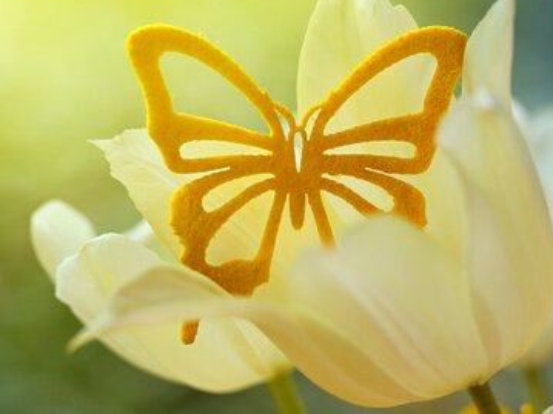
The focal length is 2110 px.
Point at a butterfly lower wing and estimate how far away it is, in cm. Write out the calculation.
Location: (213, 222)
Edges: (193, 342), (231, 170)
Size in pixels = sqrt((231 - 193)**2 + (342 - 170)**2) = 176 px
Physical size ~ 2.8 cm
Depth = focal length * physical size / size in pixels = 2110 * 2.8 / 176 = 33.6 cm
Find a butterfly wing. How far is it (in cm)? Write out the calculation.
Location: (214, 165)
Edges: (171, 26), (251, 291)
Size in pixels = sqrt((251 - 171)**2 + (291 - 26)**2) = 277 px
Physical size ~ 4.3 cm
Depth = focal length * physical size / size in pixels = 2110 * 4.3 / 277 = 32.8 cm
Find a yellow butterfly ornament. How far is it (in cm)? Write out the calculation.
Location: (282, 148)
Edges: (171, 170), (445, 111)
Size in pixels = sqrt((445 - 171)**2 + (170 - 111)**2) = 280 px
Physical size ~ 4.4 cm
Depth = focal length * physical size / size in pixels = 2110 * 4.4 / 280 = 33.2 cm
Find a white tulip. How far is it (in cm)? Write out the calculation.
Location: (378, 263)
Edges: (73, 342), (530, 166)
Size in pixels = sqrt((530 - 73)**2 + (342 - 166)**2) = 490 px
Physical size ~ 7.2 cm
Depth = focal length * physical size / size in pixels = 2110 * 7.2 / 490 = 31.0 cm
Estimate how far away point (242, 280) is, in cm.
32.9
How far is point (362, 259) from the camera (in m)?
0.294
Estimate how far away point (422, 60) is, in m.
0.344
